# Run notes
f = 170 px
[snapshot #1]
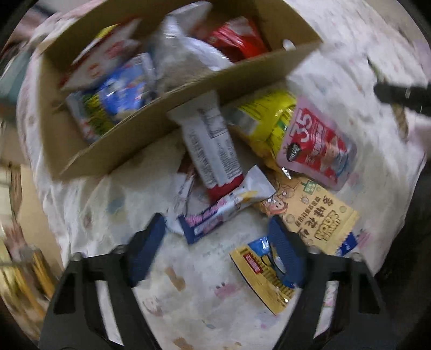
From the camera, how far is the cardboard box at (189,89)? Close to 9.7 cm.
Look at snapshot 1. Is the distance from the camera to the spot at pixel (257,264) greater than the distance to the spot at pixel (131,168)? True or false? False
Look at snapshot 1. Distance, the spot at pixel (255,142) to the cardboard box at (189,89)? My estimate is 7.1 cm.
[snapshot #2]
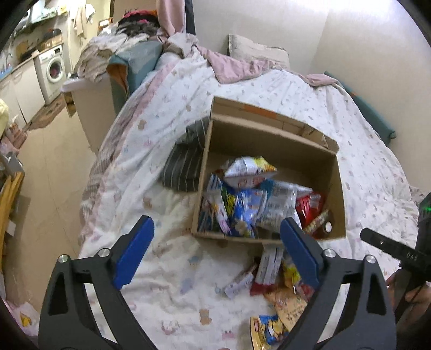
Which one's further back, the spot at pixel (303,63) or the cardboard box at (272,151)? I think the spot at pixel (303,63).
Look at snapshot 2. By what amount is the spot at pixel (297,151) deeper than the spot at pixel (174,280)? I'd say 9.6 cm.
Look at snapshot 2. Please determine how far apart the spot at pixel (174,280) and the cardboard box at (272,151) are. Roughly 29.9 cm.
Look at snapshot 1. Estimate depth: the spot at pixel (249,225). It's 15.2 cm away.
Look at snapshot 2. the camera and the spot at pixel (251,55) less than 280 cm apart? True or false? True
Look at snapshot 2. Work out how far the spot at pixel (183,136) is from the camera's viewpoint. 40.8 cm.
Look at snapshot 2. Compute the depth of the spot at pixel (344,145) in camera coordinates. That's 55.9 cm.
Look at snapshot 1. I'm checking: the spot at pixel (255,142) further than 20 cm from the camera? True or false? False
